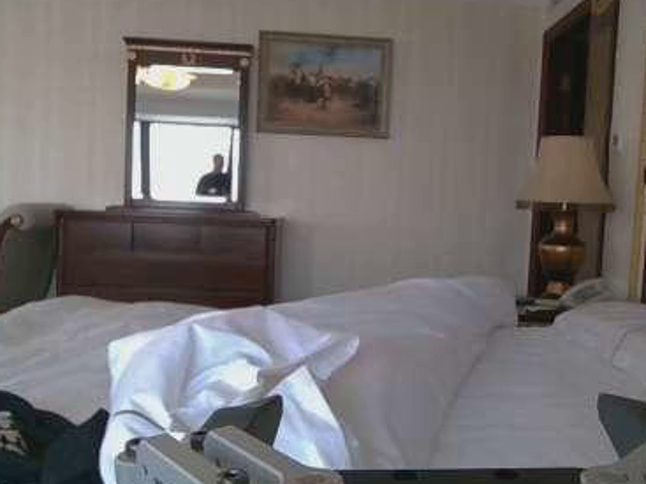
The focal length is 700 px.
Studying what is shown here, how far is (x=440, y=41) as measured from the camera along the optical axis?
13.464ft

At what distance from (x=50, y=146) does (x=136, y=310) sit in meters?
2.388

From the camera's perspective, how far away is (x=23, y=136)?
4.166m

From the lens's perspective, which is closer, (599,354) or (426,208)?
(599,354)

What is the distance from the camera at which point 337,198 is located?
13.697 ft

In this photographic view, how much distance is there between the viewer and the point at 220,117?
13.523 feet

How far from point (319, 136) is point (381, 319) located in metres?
2.879

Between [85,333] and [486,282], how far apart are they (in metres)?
1.066

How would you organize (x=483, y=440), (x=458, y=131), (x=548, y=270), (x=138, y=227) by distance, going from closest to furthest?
(x=483, y=440) → (x=548, y=270) → (x=138, y=227) → (x=458, y=131)

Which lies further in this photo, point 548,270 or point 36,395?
point 548,270

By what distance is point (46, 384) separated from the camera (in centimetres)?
134.4

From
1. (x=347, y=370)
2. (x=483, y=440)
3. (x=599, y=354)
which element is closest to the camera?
(x=347, y=370)

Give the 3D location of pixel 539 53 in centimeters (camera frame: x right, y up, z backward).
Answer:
(130.9, 114.3, -409.6)

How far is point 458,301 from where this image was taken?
5.528 feet

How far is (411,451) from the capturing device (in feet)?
3.136

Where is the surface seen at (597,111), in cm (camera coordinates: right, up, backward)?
(127.4, 60.7, -311.2)

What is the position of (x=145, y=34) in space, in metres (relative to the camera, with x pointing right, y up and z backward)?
(-1.006, 1.190, -4.125)

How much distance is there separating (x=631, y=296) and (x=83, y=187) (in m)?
3.056

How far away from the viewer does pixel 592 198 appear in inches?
109.68

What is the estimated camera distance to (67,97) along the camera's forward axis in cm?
415.1

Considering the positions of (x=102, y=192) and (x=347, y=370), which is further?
(x=102, y=192)

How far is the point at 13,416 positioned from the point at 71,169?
340.0 centimetres

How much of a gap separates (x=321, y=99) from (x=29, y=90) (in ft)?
5.406
